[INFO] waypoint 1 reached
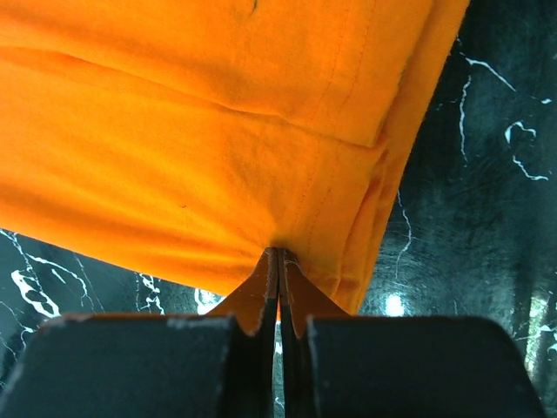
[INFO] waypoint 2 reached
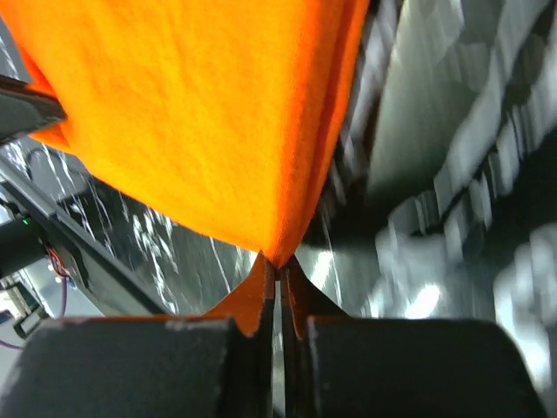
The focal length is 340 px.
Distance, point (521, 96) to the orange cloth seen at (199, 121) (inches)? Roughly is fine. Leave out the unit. 5
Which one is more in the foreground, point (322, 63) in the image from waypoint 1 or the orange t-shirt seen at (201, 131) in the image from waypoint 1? point (322, 63) in the image from waypoint 1
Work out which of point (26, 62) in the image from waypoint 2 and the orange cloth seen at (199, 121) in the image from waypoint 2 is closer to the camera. orange cloth seen at (199, 121) in the image from waypoint 2
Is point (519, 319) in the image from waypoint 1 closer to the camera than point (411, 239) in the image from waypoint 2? no
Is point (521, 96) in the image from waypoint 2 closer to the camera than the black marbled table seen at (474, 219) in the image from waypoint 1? yes
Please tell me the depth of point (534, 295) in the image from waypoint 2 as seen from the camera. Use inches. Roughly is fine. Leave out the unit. 4
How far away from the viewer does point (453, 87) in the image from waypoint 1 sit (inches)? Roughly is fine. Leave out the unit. 4
